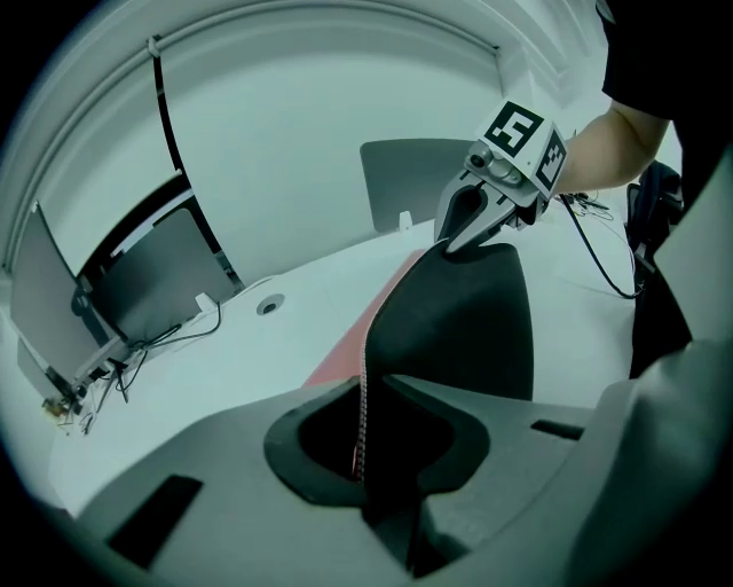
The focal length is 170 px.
the depth at the spot at pixel 349,264? Tell me briefly. Answer: Seen from the camera, the spot at pixel 349,264 lies at a depth of 41.2 cm.
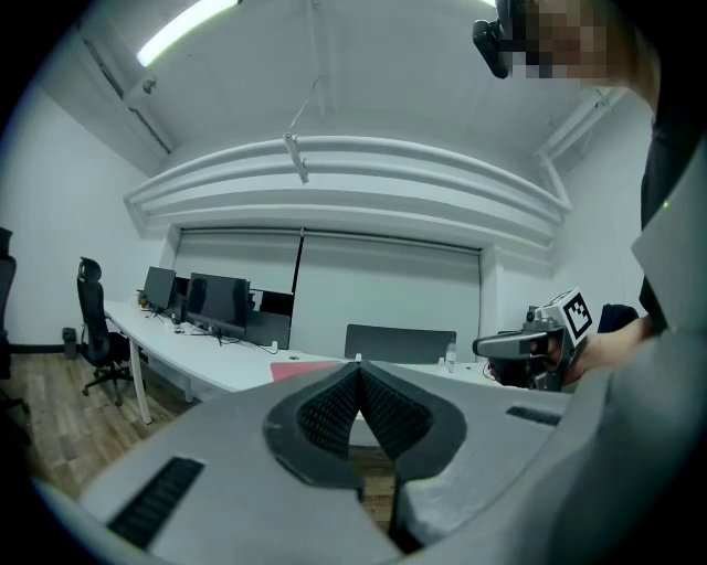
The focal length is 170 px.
the depth at the spot at pixel 338,348? Tell me briefly. Answer: Seen from the camera, the spot at pixel 338,348 lies at a depth of 135.9 cm.
